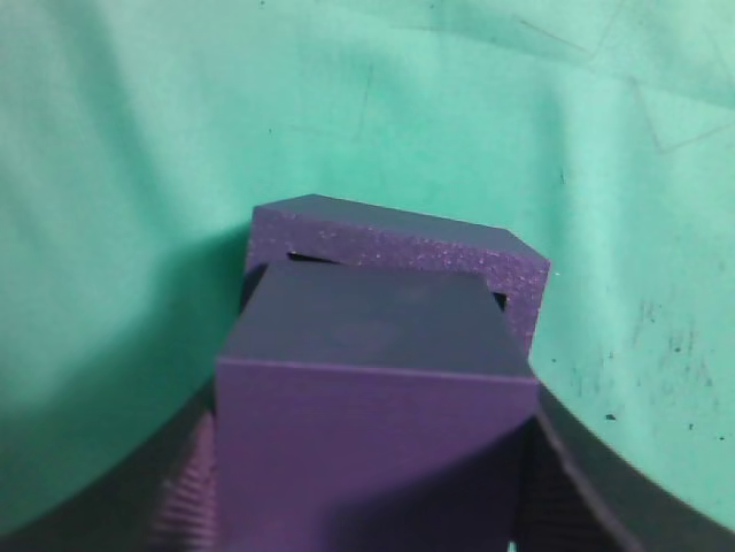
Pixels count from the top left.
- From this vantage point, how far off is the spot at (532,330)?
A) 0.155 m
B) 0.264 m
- A
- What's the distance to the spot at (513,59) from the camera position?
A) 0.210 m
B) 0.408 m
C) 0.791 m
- A
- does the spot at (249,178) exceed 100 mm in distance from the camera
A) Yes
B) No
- A
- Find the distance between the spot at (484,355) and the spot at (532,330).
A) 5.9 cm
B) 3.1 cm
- A
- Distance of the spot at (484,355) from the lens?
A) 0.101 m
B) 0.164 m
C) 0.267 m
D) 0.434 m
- A
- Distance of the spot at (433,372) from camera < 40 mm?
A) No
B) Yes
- A
